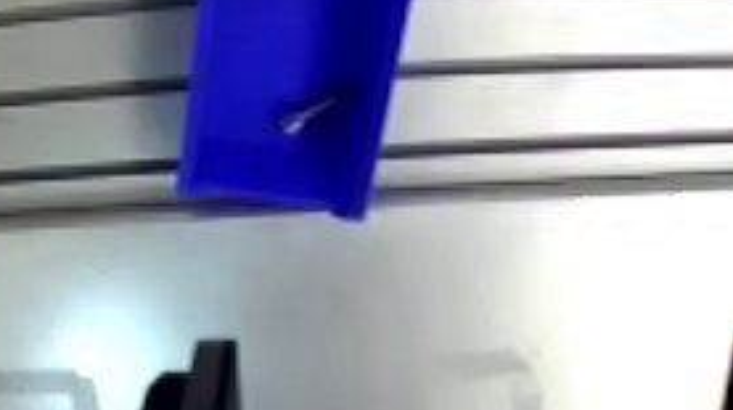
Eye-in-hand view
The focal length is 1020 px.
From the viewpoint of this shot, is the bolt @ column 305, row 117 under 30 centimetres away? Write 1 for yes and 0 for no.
0
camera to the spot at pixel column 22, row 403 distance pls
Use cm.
65.8
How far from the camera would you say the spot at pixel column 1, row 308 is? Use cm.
62.7
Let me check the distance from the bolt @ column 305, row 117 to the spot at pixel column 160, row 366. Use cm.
19.4
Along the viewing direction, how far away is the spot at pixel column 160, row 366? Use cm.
65.0
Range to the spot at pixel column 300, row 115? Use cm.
58.9
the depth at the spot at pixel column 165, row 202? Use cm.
61.3
